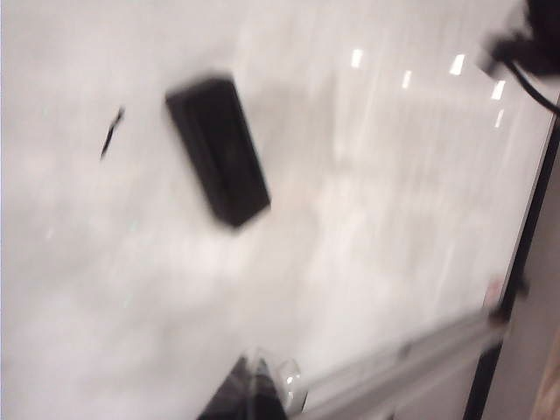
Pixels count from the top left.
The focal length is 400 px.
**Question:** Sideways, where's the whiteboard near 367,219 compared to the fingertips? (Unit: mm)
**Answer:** right by 112 mm

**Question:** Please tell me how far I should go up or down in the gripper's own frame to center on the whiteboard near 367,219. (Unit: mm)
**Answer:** down by 185 mm

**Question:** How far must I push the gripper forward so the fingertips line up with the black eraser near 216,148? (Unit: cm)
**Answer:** 23.7 cm

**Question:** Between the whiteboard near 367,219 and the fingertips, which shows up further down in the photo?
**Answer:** the fingertips

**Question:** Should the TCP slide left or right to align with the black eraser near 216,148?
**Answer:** left

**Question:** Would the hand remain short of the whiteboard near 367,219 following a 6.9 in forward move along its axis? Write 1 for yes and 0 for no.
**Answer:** 1

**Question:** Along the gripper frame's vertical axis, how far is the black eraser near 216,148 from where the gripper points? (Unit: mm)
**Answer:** down by 30 mm

